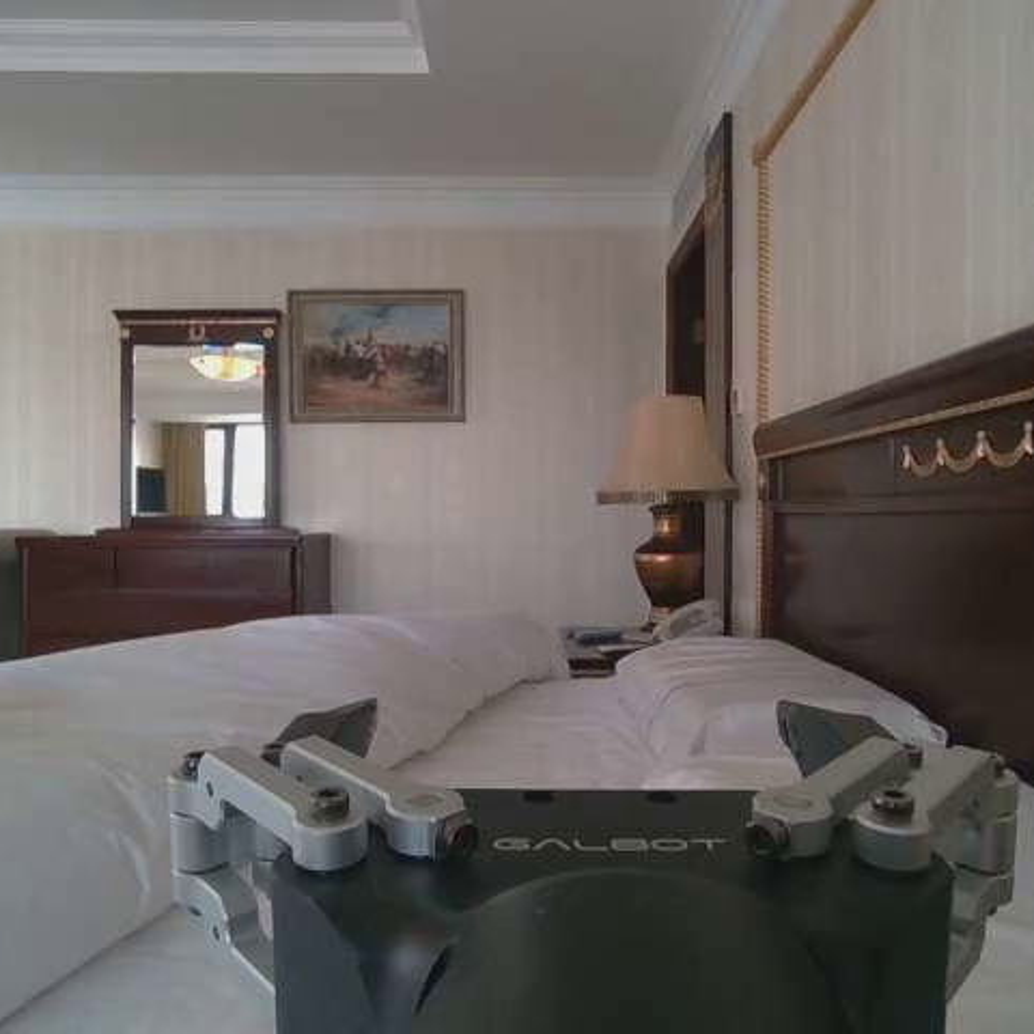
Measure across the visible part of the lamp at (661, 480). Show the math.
Real size ≈ 55.6 cm
Opposite edges: (631, 408), (701, 574)
Size in pixels = √((701 − 631)² + (574 − 408)²) = 180 px
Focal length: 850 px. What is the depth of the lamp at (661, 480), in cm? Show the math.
Distance from the camera = focal length × real size ÷ size in pixels = 850 × 55.6 ÷ 180 = 262.6 cm
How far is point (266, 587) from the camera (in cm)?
338.2
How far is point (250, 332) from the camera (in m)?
3.802
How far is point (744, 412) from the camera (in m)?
2.529
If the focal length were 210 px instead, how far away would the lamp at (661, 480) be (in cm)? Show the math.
Distance from the camera = focal length × real size ÷ size in pixels = 210 × 55.6 ÷ 180 = 64.9 cm
